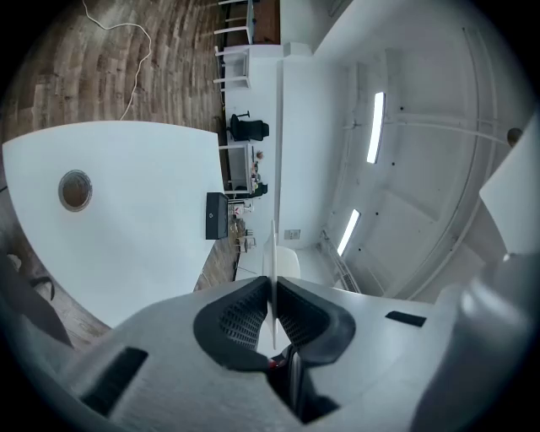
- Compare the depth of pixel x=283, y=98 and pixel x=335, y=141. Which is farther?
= pixel x=335, y=141
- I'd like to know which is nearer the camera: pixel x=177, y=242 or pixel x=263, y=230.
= pixel x=177, y=242
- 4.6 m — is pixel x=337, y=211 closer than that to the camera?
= yes
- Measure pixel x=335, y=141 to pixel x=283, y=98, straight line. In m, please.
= 1.58
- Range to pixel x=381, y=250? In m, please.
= 2.06
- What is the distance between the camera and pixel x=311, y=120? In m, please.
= 2.46
